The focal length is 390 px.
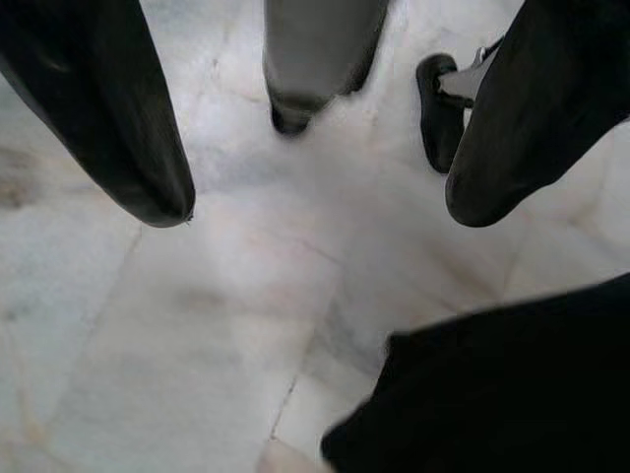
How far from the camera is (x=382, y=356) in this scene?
2.129 feet

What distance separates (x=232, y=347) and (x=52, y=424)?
30.5 centimetres

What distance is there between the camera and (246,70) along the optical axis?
62.5 cm

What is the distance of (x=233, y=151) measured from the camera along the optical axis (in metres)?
0.626

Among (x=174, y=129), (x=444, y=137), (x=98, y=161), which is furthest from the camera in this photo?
(x=444, y=137)

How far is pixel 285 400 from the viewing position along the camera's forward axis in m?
0.642

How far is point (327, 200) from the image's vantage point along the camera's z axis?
2.101 ft

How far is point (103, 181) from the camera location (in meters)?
0.071

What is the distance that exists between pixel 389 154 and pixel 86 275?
0.516 m

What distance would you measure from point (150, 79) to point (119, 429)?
703mm

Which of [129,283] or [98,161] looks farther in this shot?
[129,283]

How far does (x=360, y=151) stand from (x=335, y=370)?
0.355m

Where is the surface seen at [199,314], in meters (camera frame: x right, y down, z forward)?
(-0.185, 0.117, 0.632)

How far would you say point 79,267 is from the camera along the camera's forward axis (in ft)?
2.031

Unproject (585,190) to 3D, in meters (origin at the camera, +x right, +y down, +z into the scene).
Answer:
(0.458, -0.085, 0.670)

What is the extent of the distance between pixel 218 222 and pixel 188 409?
30.3 centimetres

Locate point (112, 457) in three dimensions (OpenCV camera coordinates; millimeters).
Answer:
(-322, 344, 626)

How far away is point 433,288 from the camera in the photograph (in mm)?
652

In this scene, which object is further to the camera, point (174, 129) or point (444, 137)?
point (444, 137)

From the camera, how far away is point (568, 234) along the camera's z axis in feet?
2.195

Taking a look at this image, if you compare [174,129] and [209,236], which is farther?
[209,236]

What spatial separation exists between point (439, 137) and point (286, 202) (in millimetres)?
256

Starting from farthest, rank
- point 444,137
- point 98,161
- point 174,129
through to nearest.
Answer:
point 444,137
point 174,129
point 98,161
